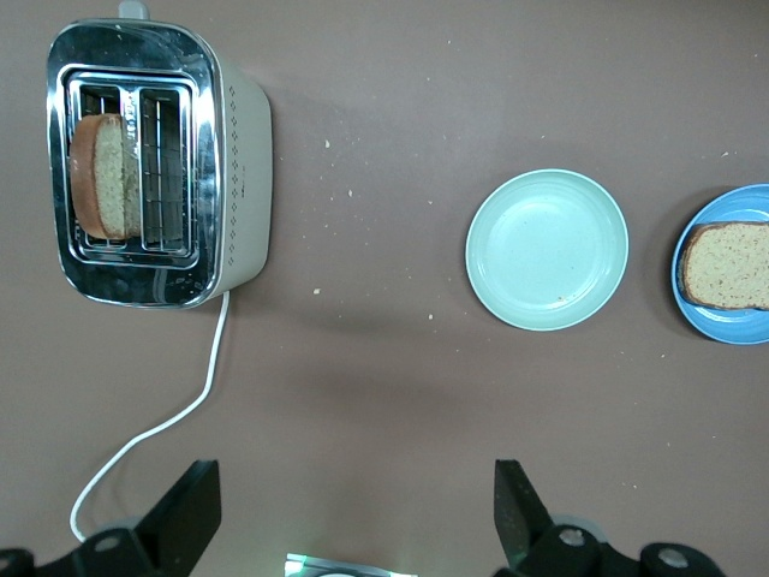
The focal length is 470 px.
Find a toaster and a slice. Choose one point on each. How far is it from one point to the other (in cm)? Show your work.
Toaster: at (196, 117), depth ≈ 39.6 cm
Slice: at (725, 259), depth ≈ 55.6 cm
Difference in the image plane ≈ 58.1 cm
Depth difference = 55.6 − 39.6 = 16.0 cm
Total distance = √(difference in the image plane² + depth difference²) = √(58.1² + 16.0²) = 60.3 cm
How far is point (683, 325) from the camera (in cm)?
60.1
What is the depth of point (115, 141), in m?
0.388
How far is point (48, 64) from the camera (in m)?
0.390
